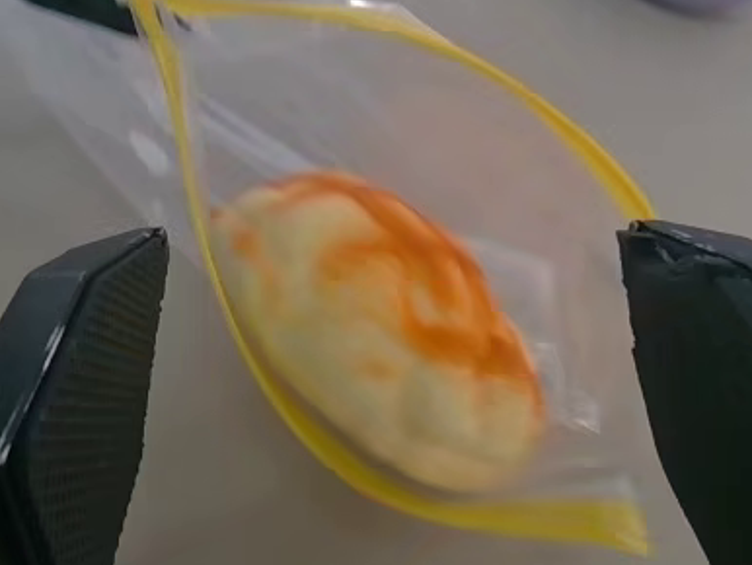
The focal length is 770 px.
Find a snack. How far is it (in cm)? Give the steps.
Position in the image: (363, 302)
Endpoints: (246, 194), (528, 457)
Apparent size = sqrt((528 - 246)^2 + (457 - 194)^2) = 386 px
Real size ≈ 9.3 cm
Distance from the camera = focal length * real size / apparent size = 770 * 9.3 / 386 = 18.6 cm
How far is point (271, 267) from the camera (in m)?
0.186
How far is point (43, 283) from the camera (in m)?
0.078
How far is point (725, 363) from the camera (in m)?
0.073
